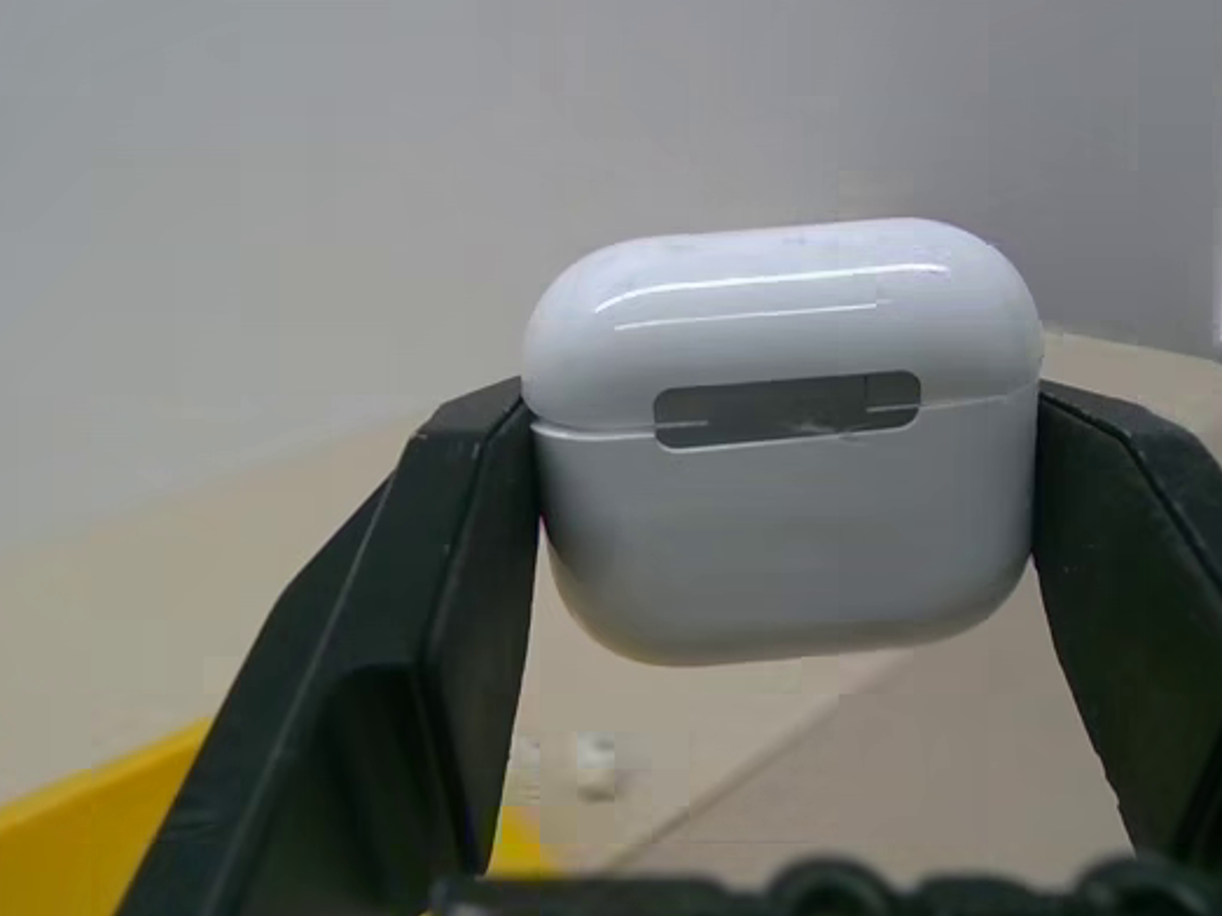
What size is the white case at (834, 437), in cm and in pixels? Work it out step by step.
True span ≈ 4.6 cm
Edges: (539, 463), (1033, 421)
Span in the image = √((1033 - 539)² + (463 - 421)²) = 496 px
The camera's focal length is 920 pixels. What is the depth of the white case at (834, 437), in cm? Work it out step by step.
Distance = focal length · true span / span in the image = 920 · 4.6 / 496 = 8.5 cm
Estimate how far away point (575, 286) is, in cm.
8.4
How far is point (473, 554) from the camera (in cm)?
7.0
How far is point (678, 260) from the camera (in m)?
0.085
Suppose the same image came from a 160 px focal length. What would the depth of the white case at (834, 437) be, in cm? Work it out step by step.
Distance = focal length · true span / span in the image = 160 · 4.6 / 496 = 1.5 cm
